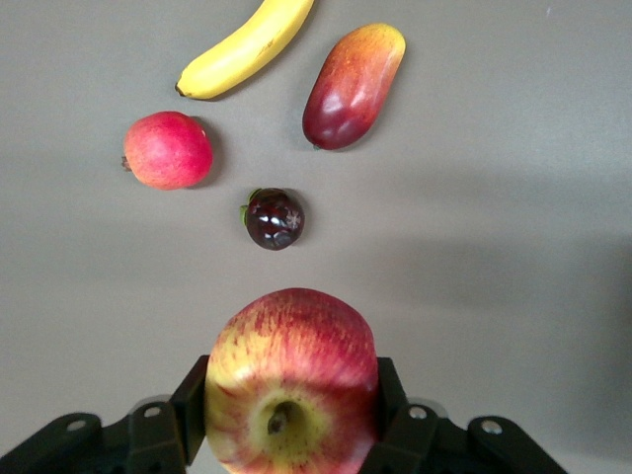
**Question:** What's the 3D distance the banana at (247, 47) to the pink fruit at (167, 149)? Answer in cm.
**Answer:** Estimated: 11.7 centimetres.

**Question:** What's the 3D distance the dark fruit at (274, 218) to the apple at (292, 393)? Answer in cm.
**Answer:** Estimated: 24.9 centimetres.

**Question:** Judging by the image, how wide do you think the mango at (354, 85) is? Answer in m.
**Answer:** roughly 0.063 metres

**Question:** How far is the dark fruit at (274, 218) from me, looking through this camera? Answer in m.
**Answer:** It's about 0.363 metres away.

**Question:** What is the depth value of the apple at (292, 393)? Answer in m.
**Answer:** I'd estimate 0.127 metres.

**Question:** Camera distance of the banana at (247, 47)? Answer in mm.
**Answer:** Roughly 345 millimetres.

